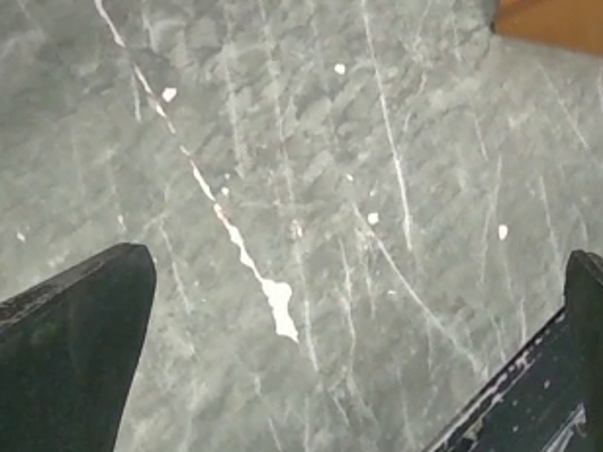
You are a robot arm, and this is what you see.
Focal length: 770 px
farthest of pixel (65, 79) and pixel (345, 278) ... pixel (345, 278)
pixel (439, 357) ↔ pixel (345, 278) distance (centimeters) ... 8.3
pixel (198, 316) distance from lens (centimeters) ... 41.1
